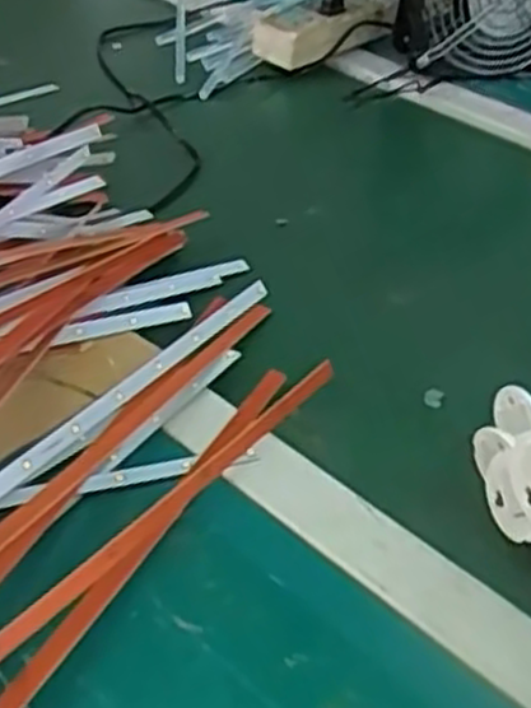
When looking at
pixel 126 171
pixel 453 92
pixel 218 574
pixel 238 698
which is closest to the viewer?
pixel 238 698

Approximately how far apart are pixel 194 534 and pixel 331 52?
591 mm

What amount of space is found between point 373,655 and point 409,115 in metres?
0.548

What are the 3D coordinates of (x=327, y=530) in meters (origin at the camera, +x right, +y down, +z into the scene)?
(0.028, 0.081, 0.455)

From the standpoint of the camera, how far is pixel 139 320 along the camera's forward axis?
1.823 feet

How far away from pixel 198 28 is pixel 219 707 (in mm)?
736

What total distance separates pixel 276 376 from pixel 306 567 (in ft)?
0.421

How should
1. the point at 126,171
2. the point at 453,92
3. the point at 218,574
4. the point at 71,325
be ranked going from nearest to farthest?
the point at 218,574
the point at 71,325
the point at 126,171
the point at 453,92

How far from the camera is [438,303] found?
0.635 metres

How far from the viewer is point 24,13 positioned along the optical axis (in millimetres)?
1101

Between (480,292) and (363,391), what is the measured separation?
0.153m

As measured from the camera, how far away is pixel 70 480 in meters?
0.448

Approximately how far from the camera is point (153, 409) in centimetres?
49.2

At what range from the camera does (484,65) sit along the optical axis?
0.890 metres

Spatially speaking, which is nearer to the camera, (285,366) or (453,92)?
(285,366)

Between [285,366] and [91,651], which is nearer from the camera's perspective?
[91,651]

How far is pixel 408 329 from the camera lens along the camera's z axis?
600 mm

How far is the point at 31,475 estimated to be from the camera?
1.467ft

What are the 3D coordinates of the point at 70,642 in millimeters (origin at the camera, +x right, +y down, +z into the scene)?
(-77, 113, 384)

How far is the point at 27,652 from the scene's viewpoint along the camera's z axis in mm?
375

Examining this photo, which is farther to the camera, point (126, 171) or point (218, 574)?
point (126, 171)

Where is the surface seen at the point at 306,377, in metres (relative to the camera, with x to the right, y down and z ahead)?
(0.021, 0.012, 0.533)

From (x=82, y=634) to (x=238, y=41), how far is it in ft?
2.187
